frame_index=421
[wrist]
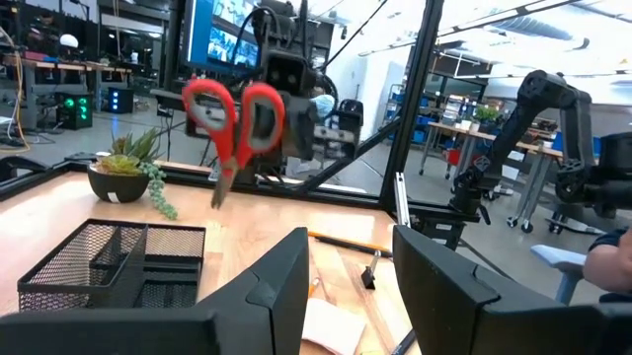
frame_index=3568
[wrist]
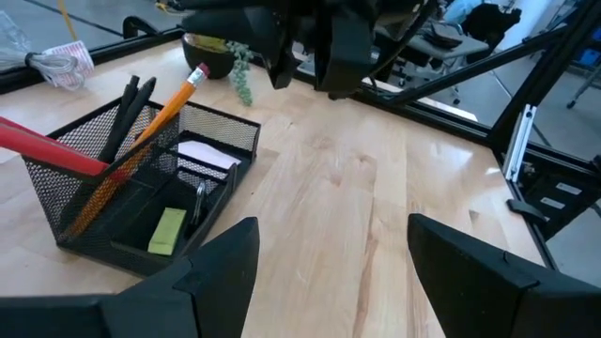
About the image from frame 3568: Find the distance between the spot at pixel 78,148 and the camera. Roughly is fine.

Approximately 23 centimeters.

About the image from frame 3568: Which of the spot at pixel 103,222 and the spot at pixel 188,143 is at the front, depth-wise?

the spot at pixel 103,222

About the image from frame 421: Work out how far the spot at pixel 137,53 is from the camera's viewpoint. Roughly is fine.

It's roughly 426 centimeters from the lens.

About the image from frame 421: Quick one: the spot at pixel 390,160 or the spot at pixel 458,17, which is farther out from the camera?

Looks like the spot at pixel 458,17.

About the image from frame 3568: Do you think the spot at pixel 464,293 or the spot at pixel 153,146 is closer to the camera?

The spot at pixel 464,293.

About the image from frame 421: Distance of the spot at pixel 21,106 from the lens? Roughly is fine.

Estimated at 338 centimeters.

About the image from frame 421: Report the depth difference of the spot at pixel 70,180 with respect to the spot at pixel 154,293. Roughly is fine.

It's 30 centimeters farther away.

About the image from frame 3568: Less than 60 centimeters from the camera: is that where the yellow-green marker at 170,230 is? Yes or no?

yes

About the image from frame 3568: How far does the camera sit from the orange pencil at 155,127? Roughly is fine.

The camera is 24 centimeters from the orange pencil at 155,127.

